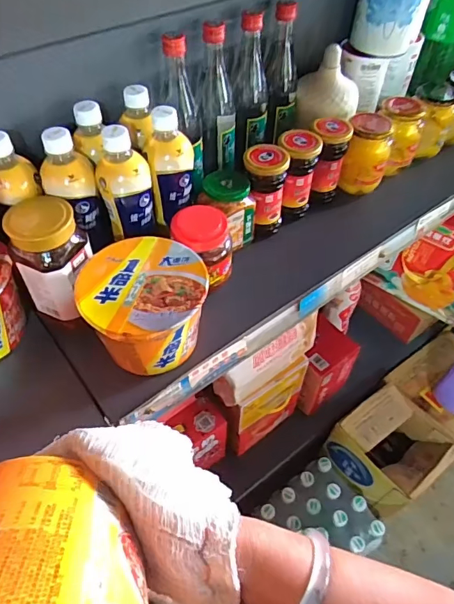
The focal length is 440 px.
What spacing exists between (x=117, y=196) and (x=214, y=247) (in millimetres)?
129

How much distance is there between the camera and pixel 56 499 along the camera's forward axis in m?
0.23

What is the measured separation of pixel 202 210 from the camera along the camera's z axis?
53.7cm

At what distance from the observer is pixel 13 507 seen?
214mm

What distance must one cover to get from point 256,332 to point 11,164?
0.35 metres

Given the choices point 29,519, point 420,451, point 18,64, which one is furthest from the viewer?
point 420,451

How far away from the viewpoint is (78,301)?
0.47 m

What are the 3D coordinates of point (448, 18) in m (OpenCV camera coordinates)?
(0.358, -0.459, 0.715)

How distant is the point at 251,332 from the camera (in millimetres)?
569

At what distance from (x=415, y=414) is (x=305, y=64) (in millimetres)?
781

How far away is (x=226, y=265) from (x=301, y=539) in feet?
1.17

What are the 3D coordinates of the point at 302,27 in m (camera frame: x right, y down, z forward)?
(0.113, -0.409, 0.659)

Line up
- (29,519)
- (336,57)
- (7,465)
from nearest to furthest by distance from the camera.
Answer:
(29,519) < (7,465) < (336,57)

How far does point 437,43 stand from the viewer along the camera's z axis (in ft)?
2.44

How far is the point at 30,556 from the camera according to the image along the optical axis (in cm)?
19.1

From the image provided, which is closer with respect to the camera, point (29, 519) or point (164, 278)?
point (29, 519)

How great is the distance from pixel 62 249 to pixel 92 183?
0.09 m

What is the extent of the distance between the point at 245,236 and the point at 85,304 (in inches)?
10.33

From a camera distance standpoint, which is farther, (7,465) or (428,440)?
(428,440)

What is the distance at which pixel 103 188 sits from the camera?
19.93 inches

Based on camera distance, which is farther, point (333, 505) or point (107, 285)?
point (333, 505)

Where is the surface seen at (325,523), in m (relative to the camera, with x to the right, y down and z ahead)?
(0.220, 0.495, 0.987)

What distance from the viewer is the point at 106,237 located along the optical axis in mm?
559
